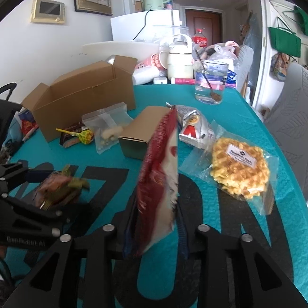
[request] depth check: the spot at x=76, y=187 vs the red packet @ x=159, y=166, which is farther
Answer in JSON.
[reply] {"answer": "spot at x=76, y=187"}
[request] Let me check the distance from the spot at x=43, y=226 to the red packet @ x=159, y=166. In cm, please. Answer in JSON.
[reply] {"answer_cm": 10.6}
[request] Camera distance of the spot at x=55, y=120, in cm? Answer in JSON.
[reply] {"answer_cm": 25.6}
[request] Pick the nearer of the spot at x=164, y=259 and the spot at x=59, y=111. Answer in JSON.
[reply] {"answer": "spot at x=164, y=259"}
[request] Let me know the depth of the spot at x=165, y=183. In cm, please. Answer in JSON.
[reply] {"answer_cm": 10.0}
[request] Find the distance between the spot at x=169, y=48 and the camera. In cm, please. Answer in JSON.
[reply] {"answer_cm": 41.8}
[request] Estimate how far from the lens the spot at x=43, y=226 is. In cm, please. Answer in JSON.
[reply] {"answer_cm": 8.1}
